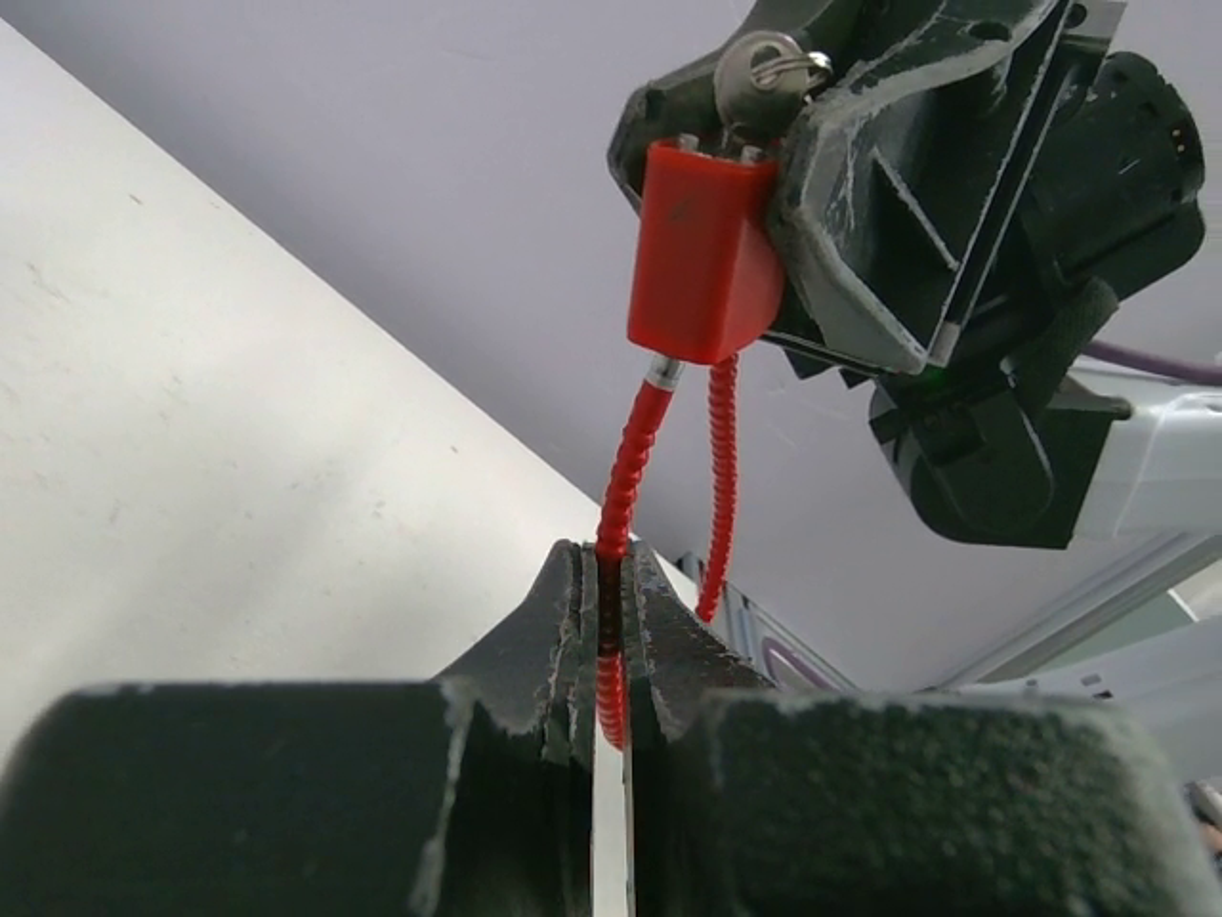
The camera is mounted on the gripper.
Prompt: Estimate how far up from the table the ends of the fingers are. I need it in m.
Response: 0.188 meters

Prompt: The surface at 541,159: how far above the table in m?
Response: 0.162 meters

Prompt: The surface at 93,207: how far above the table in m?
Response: 0.000 meters

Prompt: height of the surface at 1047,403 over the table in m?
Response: 0.275 meters

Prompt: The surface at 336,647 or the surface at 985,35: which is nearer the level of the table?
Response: The surface at 336,647

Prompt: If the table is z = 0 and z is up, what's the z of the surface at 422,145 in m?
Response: 0.111 meters

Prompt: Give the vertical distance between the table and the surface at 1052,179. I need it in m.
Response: 0.318 meters

